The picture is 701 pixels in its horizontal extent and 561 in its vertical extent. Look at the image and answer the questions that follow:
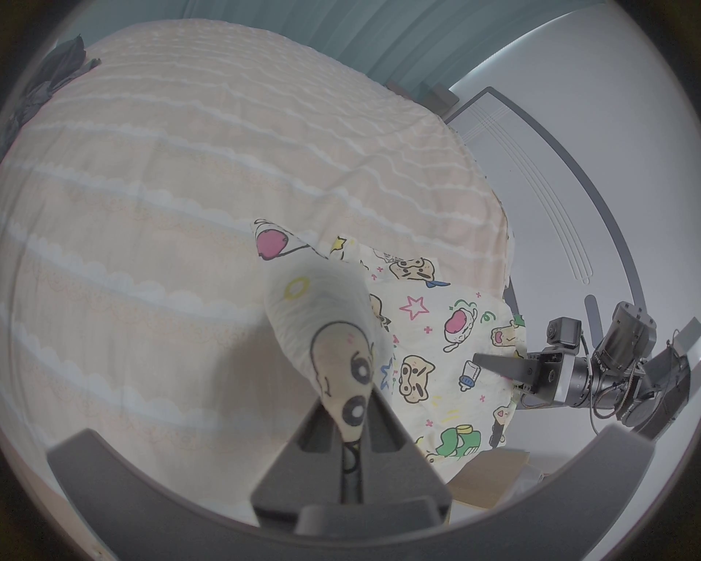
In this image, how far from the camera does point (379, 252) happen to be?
0.233 metres

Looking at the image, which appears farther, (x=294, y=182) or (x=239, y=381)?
(x=294, y=182)

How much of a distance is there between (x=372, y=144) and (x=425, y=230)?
20.1 cm

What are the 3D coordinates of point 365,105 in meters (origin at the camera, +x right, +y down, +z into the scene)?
(0.045, -0.502, 0.421)

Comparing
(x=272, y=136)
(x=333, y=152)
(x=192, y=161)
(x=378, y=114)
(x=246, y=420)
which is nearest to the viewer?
(x=246, y=420)

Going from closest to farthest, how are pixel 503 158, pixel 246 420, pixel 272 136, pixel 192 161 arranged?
pixel 246 420, pixel 192 161, pixel 272 136, pixel 503 158

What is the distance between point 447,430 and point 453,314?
4.48 inches

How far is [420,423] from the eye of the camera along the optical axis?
0.140m

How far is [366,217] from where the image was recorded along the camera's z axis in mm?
239

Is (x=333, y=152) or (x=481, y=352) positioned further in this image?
(x=333, y=152)

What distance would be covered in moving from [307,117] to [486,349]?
0.419 meters

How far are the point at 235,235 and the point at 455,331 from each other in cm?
21.9

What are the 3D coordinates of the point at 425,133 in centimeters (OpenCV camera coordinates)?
(22.4, -43.5, 44.7)

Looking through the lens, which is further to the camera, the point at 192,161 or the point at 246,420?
the point at 192,161

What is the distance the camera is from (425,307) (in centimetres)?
16.9

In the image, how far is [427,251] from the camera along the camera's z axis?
0.291m

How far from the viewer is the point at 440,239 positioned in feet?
1.039

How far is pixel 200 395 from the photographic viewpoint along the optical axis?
0.095 m

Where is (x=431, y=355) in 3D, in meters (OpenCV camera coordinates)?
(0.076, 0.070, 0.161)

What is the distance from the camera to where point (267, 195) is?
0.172 m

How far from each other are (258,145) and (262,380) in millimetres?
247

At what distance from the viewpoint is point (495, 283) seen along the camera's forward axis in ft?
1.135

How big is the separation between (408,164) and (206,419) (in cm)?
50.0
